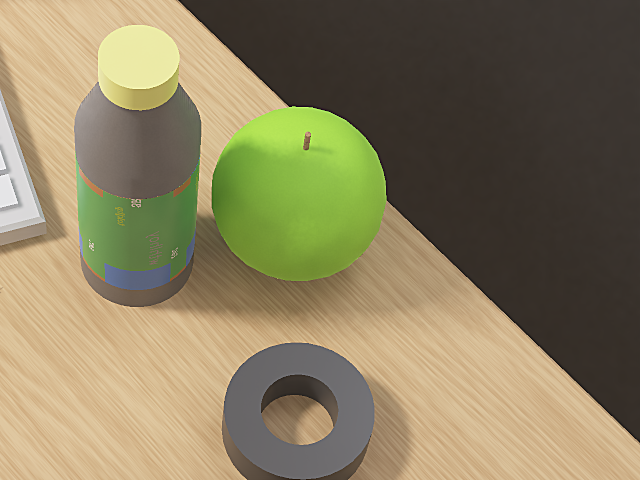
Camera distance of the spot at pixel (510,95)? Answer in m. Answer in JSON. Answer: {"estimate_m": 1.295}
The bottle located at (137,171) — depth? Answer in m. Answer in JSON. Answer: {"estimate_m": 0.641}
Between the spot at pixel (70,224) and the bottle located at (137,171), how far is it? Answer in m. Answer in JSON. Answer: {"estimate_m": 0.115}
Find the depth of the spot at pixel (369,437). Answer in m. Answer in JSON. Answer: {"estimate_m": 0.685}
